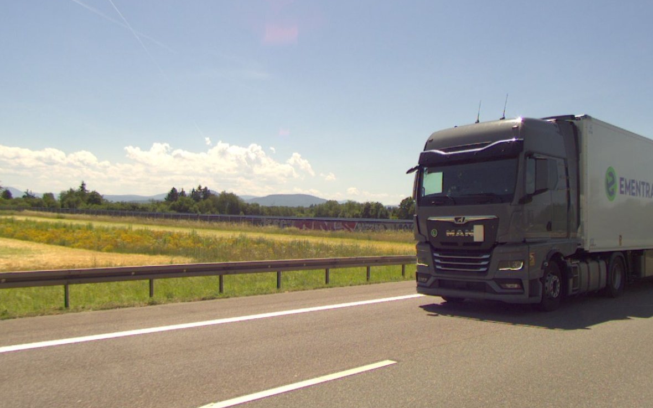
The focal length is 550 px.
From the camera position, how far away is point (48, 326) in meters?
8.60

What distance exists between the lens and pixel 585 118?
12.5 metres

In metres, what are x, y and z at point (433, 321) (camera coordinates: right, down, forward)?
(1.80, 1.91, 9.37)

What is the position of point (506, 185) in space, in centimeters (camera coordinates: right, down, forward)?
(342, -33, 1083)

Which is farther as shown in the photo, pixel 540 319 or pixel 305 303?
pixel 305 303

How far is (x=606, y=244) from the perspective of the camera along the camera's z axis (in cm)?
1300

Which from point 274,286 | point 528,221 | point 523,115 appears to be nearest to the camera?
point 528,221

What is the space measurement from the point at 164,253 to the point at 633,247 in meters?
19.2

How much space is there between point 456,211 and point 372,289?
391cm

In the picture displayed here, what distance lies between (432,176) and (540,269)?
9.39ft

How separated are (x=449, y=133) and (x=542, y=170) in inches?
85.7

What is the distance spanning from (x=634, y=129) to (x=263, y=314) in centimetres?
1038

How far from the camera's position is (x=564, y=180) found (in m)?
11.6

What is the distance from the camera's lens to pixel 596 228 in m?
12.5

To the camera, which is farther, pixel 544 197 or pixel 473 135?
pixel 473 135

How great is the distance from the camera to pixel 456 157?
1160cm

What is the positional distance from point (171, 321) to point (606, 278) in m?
9.79

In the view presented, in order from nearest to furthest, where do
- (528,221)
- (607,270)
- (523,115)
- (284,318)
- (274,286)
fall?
(284,318) → (528,221) → (523,115) → (607,270) → (274,286)

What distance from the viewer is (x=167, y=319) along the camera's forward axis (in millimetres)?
9185

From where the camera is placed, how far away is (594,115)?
40.9 ft

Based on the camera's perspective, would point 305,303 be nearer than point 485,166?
Yes

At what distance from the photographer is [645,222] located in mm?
14807

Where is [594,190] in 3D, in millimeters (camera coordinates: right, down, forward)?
(5751, -264, 12380)
